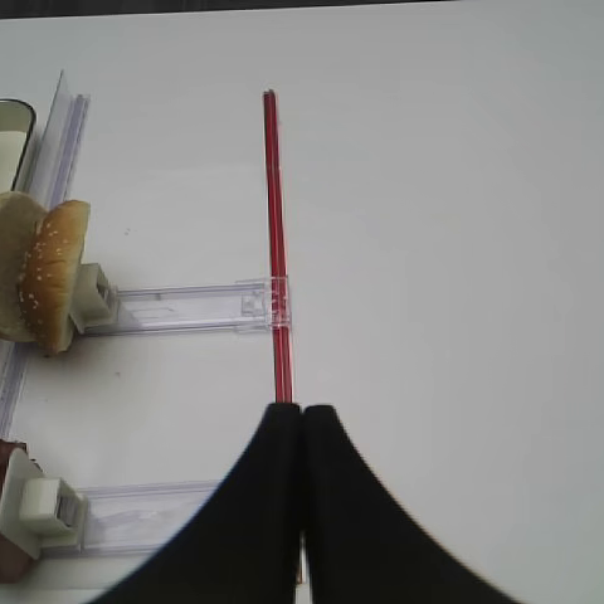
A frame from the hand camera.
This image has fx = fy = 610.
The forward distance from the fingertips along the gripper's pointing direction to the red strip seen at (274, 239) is 0.269 metres.
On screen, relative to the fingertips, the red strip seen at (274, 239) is higher.
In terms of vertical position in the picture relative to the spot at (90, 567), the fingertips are further up.
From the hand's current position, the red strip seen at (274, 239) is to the left.
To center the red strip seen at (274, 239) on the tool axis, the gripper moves 0.016 metres to the left and 0.050 metres down.
